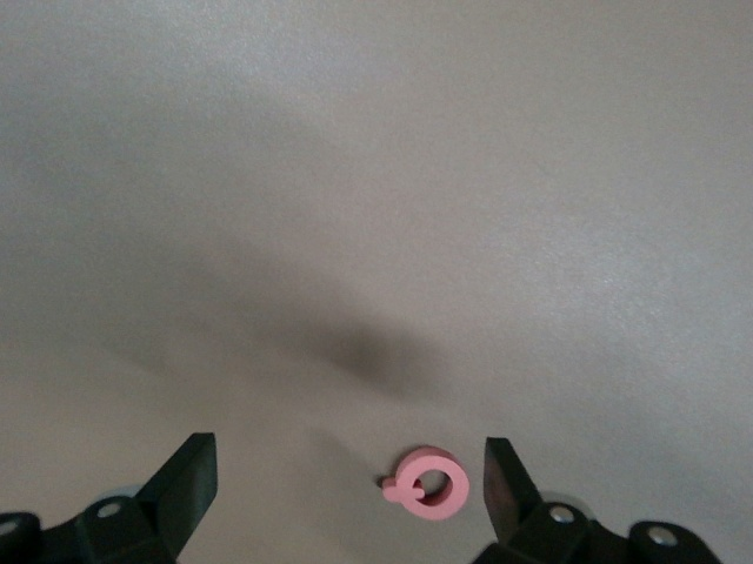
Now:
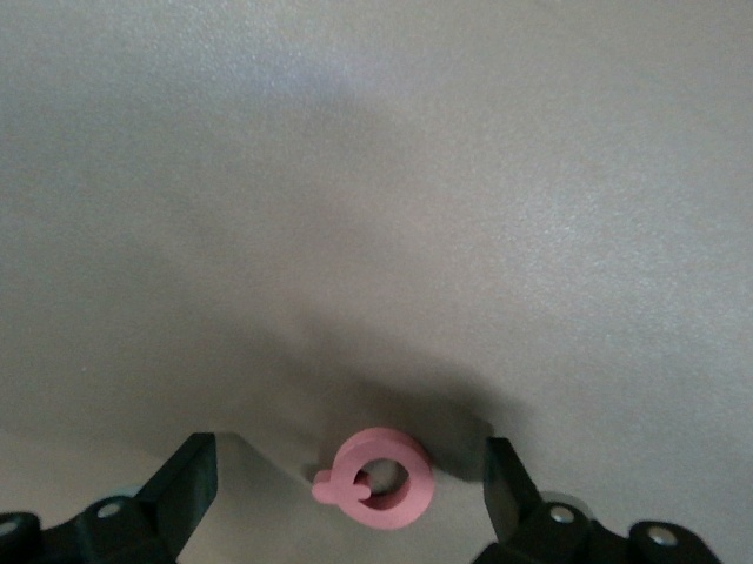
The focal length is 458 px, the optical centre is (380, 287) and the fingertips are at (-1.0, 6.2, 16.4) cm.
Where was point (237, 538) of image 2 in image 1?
[321, 529]
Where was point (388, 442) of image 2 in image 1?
[437, 457]
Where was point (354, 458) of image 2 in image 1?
[412, 469]
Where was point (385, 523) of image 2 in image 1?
[435, 515]
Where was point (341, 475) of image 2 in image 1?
[404, 481]
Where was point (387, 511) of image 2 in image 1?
[436, 506]
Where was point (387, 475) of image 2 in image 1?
[436, 481]
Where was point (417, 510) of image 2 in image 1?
[457, 506]
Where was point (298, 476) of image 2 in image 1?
[371, 482]
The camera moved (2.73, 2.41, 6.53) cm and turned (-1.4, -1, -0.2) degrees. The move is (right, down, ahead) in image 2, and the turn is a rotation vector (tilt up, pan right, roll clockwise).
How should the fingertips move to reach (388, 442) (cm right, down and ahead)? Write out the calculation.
Match in image 1: (437, 457)
Lens distortion: small
With the camera's turn undone = (437, 457) rotated by (1.4, 1, 0.2) degrees = (444, 445)
Disparity in x = 444 - 388 = 56 px
Pixels from centre = 444 - 380 = 64 px
Depth = (focal length * move right - pixels from centre * move ahead) / disparity = (458 * 2.73 - 64 * 6.53) / 56 = (1250.34 - 417.92) / 56 = 832.42 / 56 = 14.9 cm
Right of the camera = (x - centre x) * depth / focal length = (388 - 380) * 14.9 / 458 = 0.3 cm
Down from the camera = (y - centre y) * depth / focal length = (442 - 287) * 14.9 / 458 = 5.0 cm
Offset = (right, down, depth) - fingertips = (0.3, 5.0, 14.9) - (-1.0, 6.2, 16.4) = (1.3, -1.2, -1.5) cm
Between the fingers? maybe
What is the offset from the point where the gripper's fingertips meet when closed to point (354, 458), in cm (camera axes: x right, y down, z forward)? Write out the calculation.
Match in image 1: (412, 469)
Lens distortion: small
With the camera's turn undone = (412, 469) rotated by (1.4, 1, 0.2) degrees = (419, 457)
Disparity in x = 419 - 354 = 65 px
Pixels from centre = 419 - 380 = 39 px
Depth = (focal length * move right - pixels from centre * move ahead) / disparity = (458 * 2.73 - 39 * 6.53) / 65 = (1250.34 - 254.67) / 65 = 995.67 / 65 = 15.3 cm
Right of the camera = (x - centre x) * depth / focal length = (354 - 380) * 15.3 / 458 = -0.9 cm
Down from the camera = (y - centre y) * depth / focal length = (458 - 287) * 15.3 / 458 = 5.7 cm
Offset = (right, down, depth) - fingertips = (-0.9, 5.7, 15.3) - (-1.0, 6.2, 16.4) = (0.1, -0.5, -1.1) cm
Between the fingers? yes
